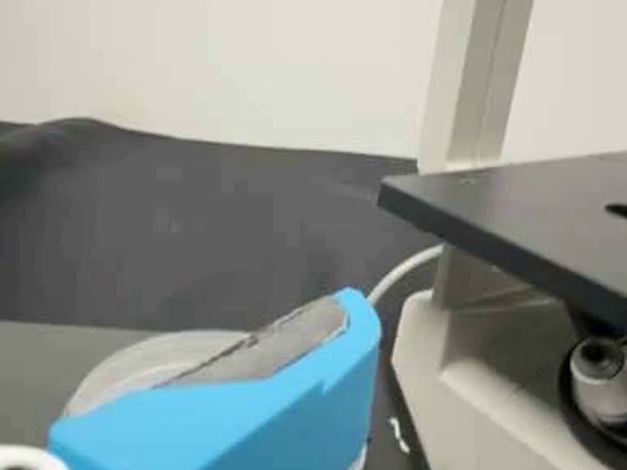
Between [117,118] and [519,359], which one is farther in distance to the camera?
[117,118]

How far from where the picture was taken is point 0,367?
0.249 m

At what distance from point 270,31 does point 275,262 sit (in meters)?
0.516

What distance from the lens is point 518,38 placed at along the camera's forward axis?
13.98 inches

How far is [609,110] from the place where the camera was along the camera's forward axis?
1.100 meters

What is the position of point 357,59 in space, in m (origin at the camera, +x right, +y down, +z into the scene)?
(0.067, -0.268, 1.089)

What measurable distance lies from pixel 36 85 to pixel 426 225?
39.24 inches

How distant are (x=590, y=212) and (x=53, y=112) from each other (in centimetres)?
101.8

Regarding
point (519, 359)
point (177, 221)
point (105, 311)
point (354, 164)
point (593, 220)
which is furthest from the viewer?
point (354, 164)

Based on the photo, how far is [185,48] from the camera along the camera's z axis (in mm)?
1088

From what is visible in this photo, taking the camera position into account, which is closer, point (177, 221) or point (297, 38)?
point (177, 221)

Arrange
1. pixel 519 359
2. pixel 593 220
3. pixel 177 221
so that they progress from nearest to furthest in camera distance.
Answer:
pixel 593 220
pixel 519 359
pixel 177 221

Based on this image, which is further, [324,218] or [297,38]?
[297,38]

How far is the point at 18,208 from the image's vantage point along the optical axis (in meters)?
0.733

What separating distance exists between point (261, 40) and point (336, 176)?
10.32 inches

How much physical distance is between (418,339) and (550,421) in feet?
0.222

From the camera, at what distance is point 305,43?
3.545 ft

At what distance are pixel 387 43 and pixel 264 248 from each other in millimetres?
500

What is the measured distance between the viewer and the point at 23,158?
31.83 inches

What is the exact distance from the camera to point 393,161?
1.106m

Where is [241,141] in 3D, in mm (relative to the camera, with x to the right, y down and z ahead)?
(-117, -152, 1145)

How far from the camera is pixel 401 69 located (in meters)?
1.093

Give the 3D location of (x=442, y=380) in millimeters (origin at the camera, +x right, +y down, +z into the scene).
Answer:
(58, 66, 330)
